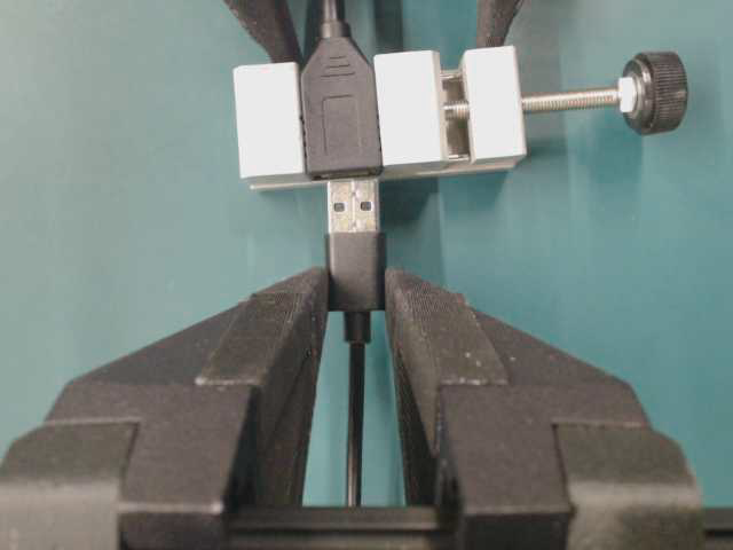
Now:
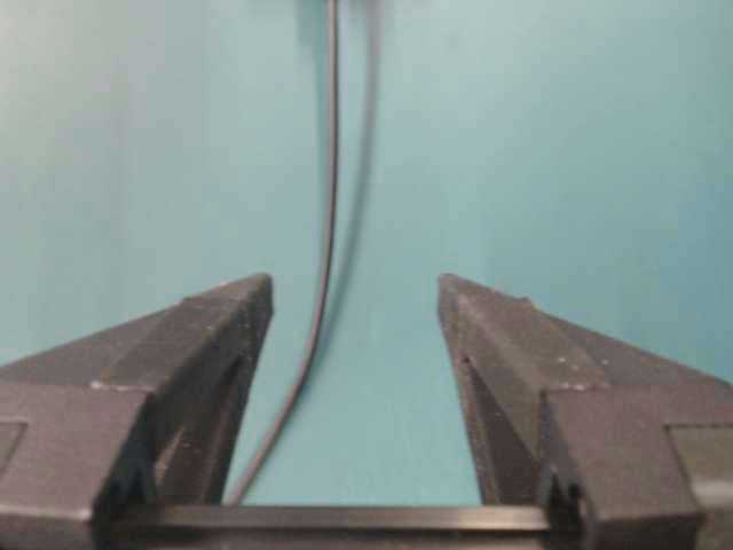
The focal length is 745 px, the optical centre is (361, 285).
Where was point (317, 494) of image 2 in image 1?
out of view
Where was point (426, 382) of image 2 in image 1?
out of view
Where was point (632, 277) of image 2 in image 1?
out of view
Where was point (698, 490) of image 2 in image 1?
on the gripper
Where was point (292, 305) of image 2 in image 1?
out of view
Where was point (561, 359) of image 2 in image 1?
on the gripper
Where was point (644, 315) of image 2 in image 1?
out of view
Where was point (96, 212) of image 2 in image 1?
out of view
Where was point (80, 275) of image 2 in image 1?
out of view
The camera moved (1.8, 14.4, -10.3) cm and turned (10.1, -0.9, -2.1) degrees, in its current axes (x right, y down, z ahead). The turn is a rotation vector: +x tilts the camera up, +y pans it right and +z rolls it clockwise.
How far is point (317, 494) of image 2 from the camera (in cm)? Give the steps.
Match in image 1: out of view, so can't triangulate
Estimated depth ≈ 24.3 cm
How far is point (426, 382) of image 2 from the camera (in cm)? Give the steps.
Match in image 1: out of view, so can't triangulate
Estimated depth ≈ 25.0 cm
